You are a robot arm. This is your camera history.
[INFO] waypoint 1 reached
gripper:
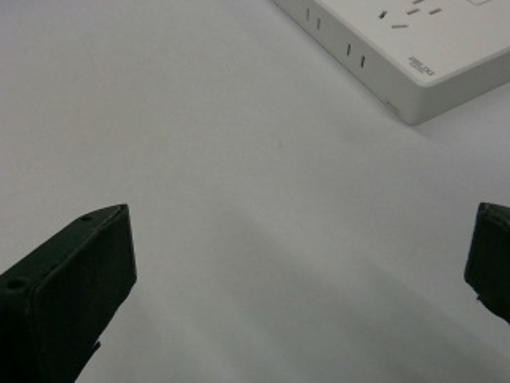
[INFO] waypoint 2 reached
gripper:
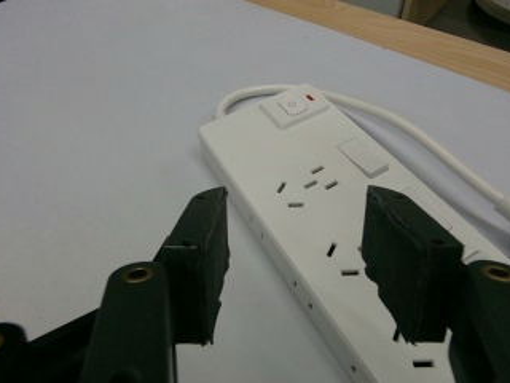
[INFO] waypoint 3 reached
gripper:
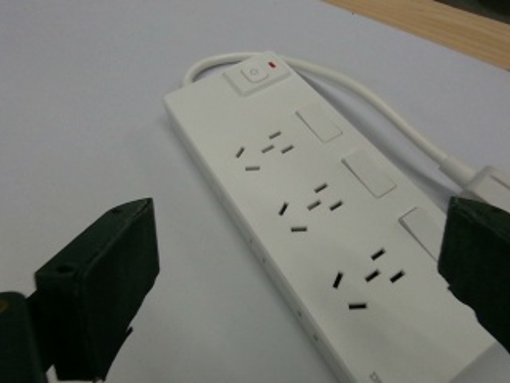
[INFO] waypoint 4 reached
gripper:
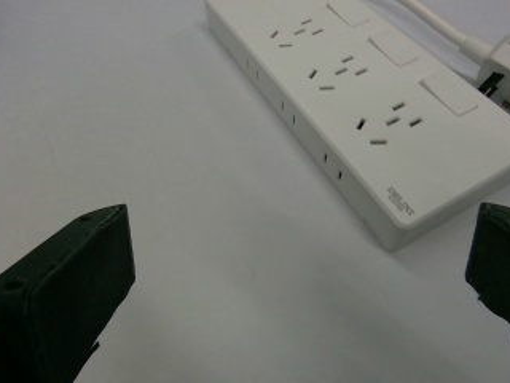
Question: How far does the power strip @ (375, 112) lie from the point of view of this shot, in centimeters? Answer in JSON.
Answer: {"answer_cm": 17.5}

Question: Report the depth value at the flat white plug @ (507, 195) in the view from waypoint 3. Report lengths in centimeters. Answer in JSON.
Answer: {"answer_cm": 16.2}

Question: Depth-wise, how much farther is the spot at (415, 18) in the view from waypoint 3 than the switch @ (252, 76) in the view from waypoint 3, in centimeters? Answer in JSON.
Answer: {"answer_cm": 9.9}

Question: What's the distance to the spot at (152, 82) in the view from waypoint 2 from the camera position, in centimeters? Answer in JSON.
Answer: {"answer_cm": 29.8}

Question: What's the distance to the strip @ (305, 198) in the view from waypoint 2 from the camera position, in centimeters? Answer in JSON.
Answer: {"answer_cm": 18.2}

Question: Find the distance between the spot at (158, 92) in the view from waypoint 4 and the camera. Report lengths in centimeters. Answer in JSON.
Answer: {"answer_cm": 23.7}

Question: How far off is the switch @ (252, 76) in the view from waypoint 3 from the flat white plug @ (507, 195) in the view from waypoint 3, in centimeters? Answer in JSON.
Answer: {"answer_cm": 16.1}

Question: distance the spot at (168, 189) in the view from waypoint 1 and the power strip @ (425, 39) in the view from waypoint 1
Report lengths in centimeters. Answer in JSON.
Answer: {"answer_cm": 14.6}

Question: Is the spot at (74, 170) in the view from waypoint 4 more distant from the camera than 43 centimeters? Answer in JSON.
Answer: {"answer": false}

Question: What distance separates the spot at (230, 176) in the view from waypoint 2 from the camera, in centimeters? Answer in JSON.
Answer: {"answer_cm": 19.6}

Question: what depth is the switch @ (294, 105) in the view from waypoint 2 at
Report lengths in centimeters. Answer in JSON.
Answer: {"answer_cm": 22.3}

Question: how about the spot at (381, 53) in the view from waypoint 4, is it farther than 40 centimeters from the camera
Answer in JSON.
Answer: {"answer": false}

